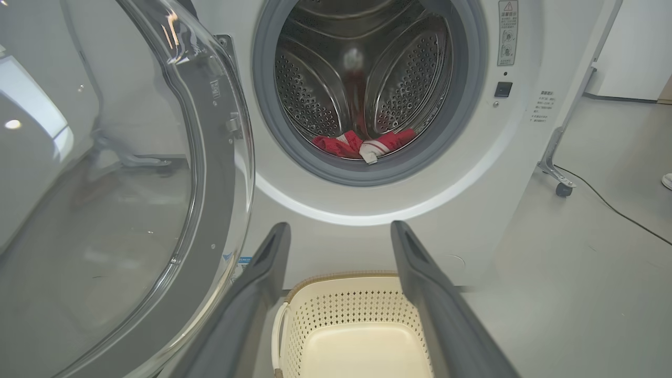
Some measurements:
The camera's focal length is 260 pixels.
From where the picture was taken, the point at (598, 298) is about 556 millimeters away.
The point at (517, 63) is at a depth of 323 millimeters.
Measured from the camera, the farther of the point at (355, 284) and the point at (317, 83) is the point at (317, 83).
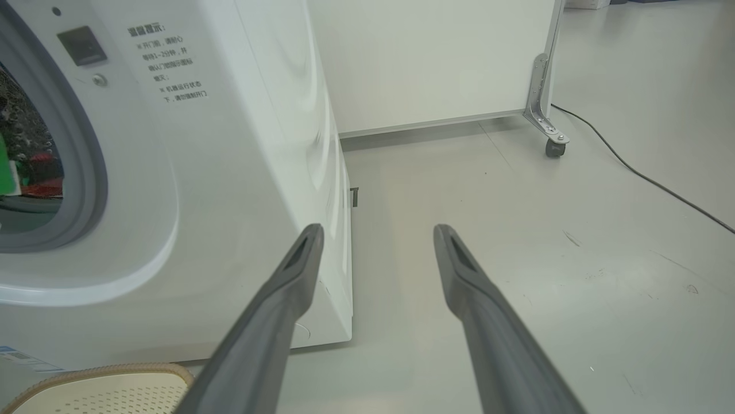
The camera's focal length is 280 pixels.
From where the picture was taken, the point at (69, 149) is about 198 millimeters away.
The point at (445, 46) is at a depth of 679 millimeters.
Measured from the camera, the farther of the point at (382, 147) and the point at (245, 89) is the point at (382, 147).
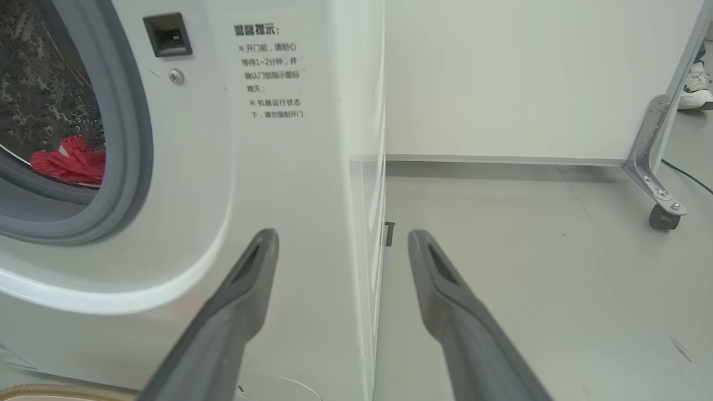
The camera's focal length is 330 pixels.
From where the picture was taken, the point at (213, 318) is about 67 millimeters away.
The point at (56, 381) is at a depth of 438 millimeters.
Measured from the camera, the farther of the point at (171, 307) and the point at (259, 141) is the point at (171, 307).
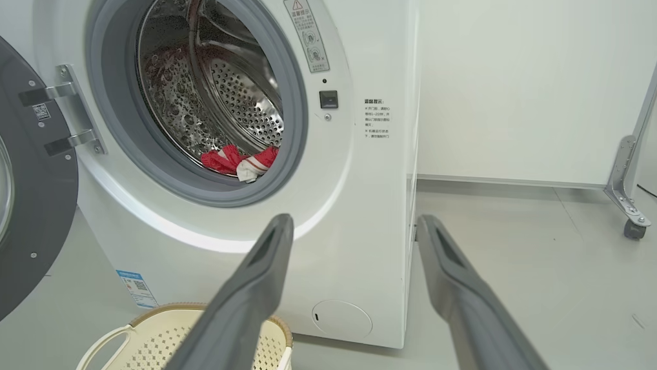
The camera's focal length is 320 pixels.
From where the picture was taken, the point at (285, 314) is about 539 millimeters away.
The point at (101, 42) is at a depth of 400 millimeters.
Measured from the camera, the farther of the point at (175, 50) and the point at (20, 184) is the point at (175, 50).
